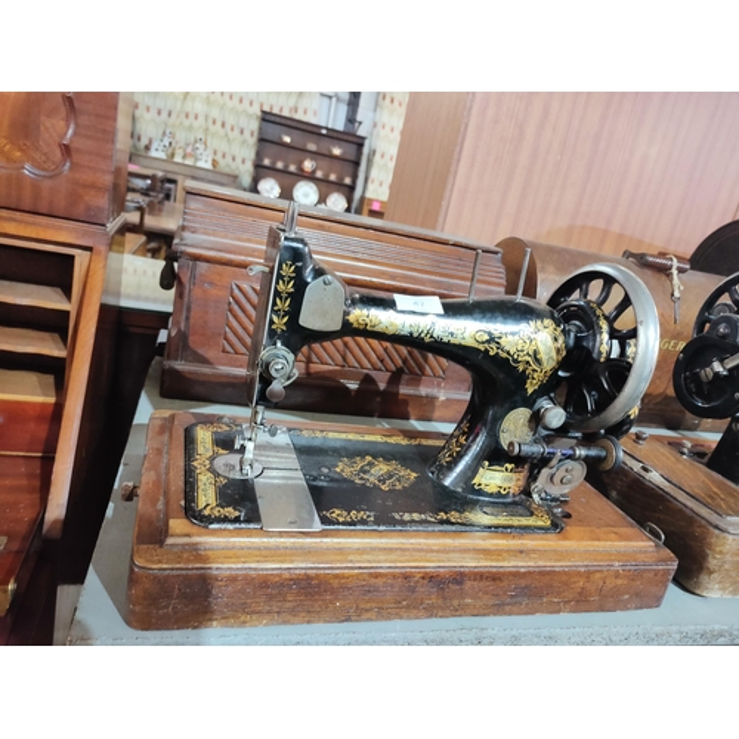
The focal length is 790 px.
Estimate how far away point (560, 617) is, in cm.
75.7
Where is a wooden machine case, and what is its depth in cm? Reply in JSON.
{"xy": [370, 562], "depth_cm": 68.3}
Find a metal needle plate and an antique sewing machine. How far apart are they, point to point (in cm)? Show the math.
Metal needle plate: pixel (283, 487), depth: about 74.4 cm
Antique sewing machine: pixel (407, 484), depth: about 80.8 cm
Gap in the image plane: about 12.0 cm
Depth gap = 80.8 - 74.4 = 6.4 cm
Distance = sqrt(gap in the image plane^2 + depth gap^2) = sqrt(12.0^2 + 6.4^2) = 13.6 cm
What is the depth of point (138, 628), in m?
0.637
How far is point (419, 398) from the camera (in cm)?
107.7
